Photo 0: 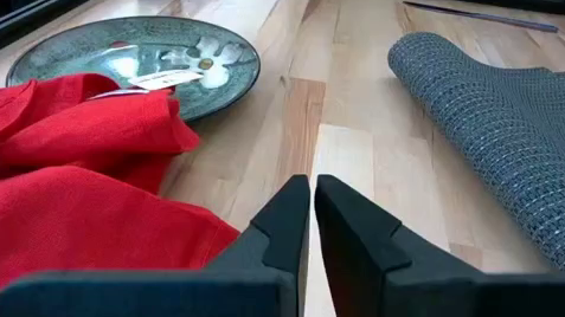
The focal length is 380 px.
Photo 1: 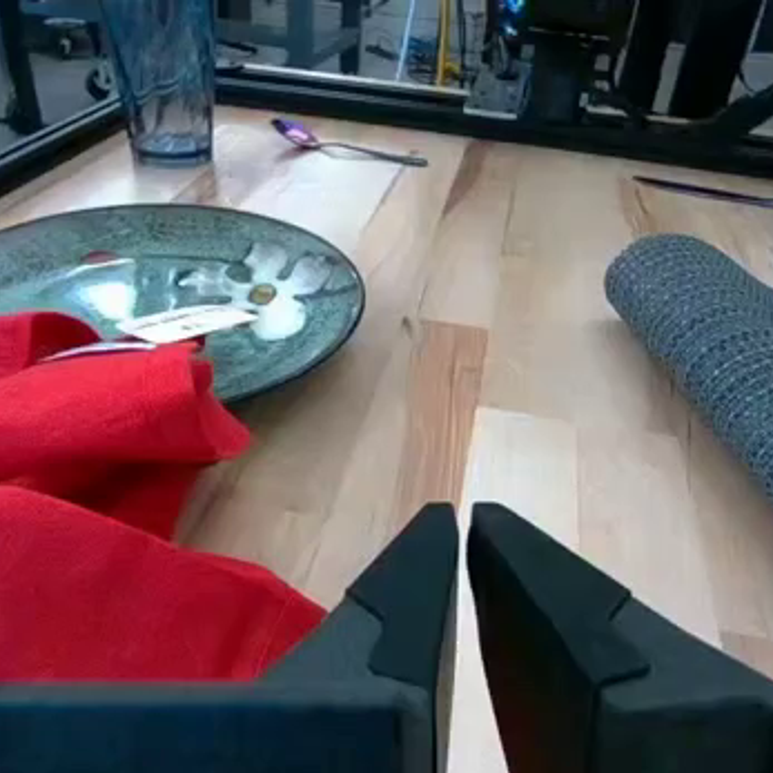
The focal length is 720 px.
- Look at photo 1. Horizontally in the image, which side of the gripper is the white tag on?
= left
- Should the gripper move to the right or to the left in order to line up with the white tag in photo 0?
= left
